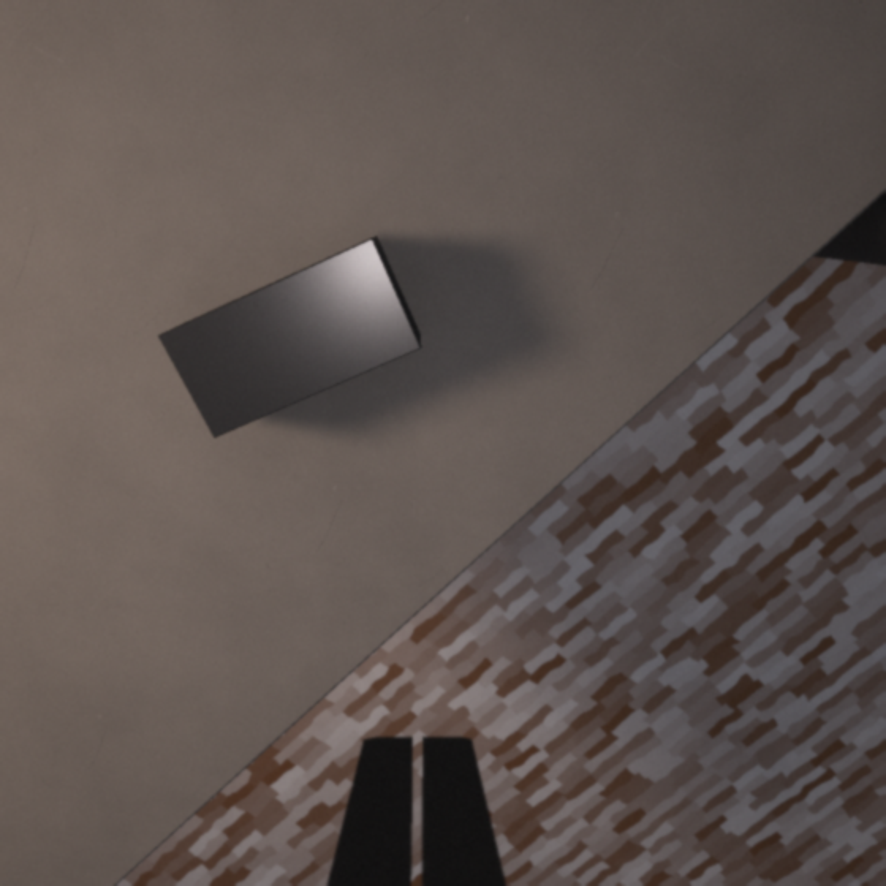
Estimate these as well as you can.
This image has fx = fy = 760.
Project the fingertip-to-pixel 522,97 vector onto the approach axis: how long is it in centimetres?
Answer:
About 29.7 centimeters.
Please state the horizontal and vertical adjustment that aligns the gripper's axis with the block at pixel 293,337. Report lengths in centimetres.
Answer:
Roughly 5.6 centimeters to the left and 1.8 centimeters up.
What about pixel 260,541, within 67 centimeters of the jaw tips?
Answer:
yes
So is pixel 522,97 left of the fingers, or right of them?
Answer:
Right, that's it.
